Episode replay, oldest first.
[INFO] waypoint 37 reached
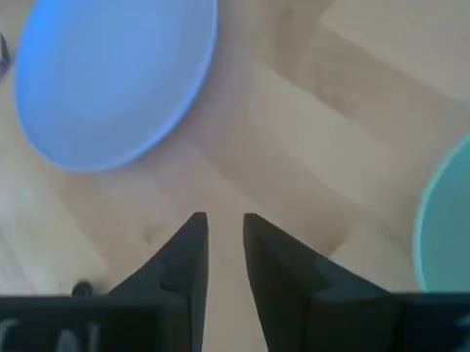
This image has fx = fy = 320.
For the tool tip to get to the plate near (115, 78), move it 10.4 cm to the left, 3.3 cm up and 25.8 cm forward.
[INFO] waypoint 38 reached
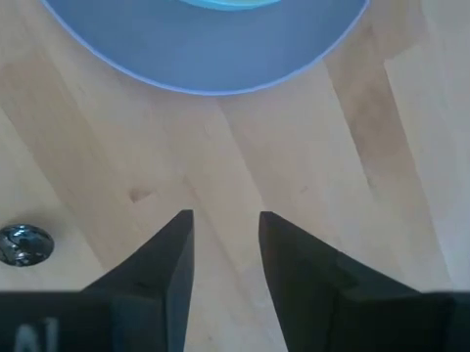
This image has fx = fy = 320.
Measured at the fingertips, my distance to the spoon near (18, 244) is 20.4 cm.
